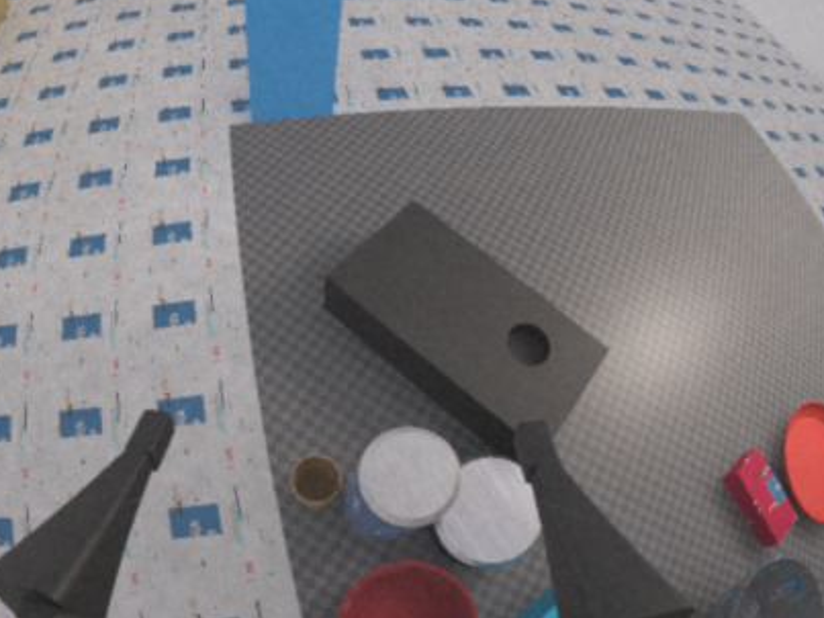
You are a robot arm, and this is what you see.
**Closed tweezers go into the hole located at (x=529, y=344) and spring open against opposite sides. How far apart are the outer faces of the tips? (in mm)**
37

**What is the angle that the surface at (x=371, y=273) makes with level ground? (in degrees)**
0

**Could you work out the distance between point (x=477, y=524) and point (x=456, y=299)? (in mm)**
170

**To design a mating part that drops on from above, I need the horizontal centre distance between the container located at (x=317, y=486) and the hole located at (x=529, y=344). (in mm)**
187

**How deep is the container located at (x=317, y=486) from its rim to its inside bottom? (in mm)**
41

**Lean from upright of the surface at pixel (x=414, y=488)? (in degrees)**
90

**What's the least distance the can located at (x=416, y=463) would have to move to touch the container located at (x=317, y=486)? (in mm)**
6

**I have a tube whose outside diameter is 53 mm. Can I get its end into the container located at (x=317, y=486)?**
nope

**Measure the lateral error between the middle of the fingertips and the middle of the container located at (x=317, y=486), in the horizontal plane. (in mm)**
20

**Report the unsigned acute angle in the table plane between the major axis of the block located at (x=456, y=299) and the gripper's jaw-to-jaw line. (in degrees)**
40

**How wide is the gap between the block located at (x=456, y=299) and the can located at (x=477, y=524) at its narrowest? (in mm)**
7

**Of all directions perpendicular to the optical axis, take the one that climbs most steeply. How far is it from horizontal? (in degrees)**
30

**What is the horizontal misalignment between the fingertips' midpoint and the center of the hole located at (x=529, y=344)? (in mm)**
193

